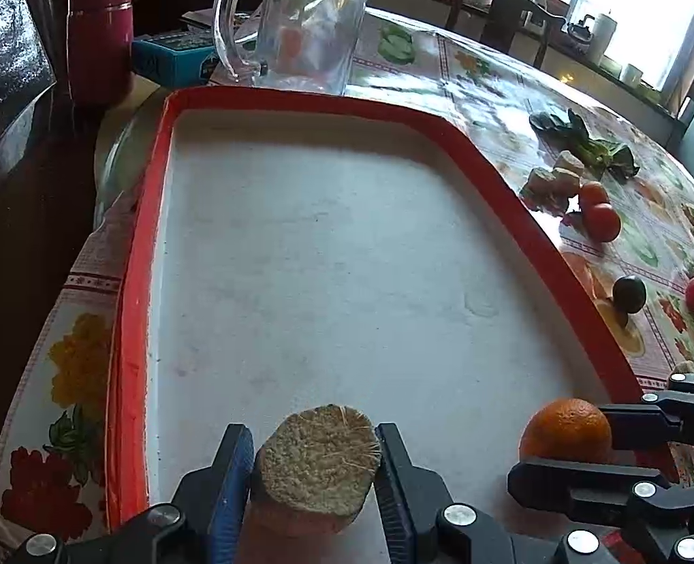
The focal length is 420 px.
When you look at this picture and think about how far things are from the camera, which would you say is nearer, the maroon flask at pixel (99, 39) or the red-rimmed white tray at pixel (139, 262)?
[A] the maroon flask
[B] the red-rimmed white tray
B

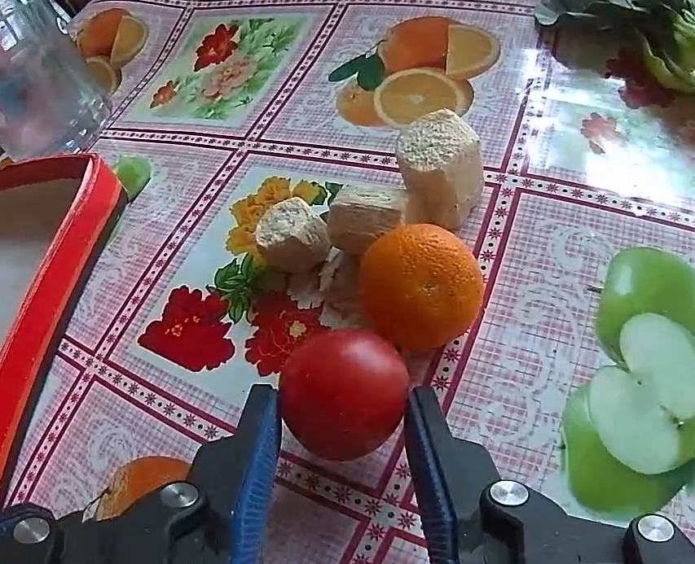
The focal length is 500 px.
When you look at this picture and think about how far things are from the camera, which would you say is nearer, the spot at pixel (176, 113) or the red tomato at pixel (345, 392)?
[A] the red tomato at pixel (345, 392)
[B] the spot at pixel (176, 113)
A

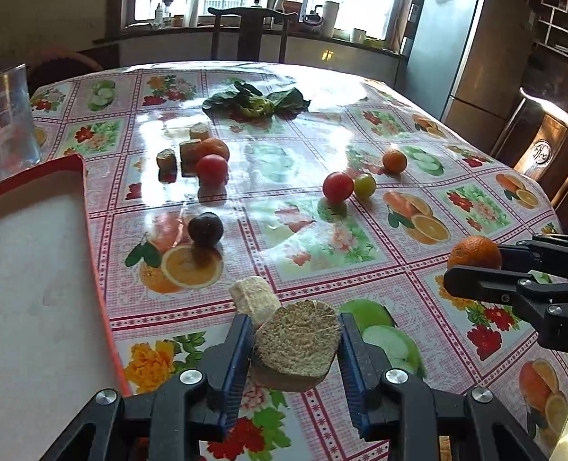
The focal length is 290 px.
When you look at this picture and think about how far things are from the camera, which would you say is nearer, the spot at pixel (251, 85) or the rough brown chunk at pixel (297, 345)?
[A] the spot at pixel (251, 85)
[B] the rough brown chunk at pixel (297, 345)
B

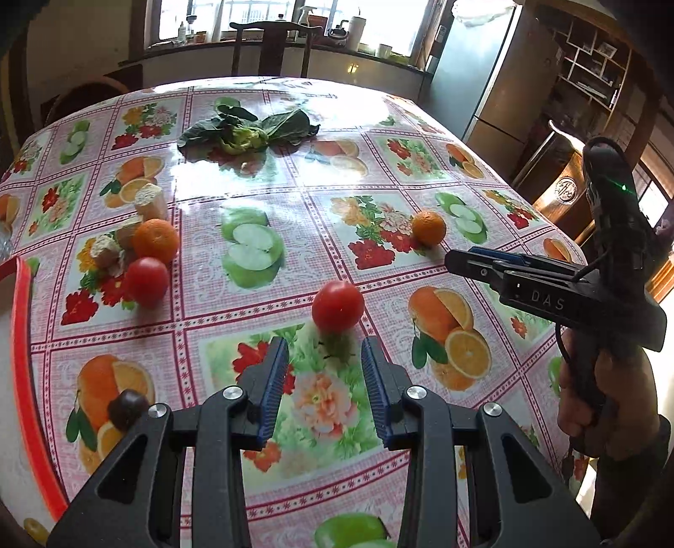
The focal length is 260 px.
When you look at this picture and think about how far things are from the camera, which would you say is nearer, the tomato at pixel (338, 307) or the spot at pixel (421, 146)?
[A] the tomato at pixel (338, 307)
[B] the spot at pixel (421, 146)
A

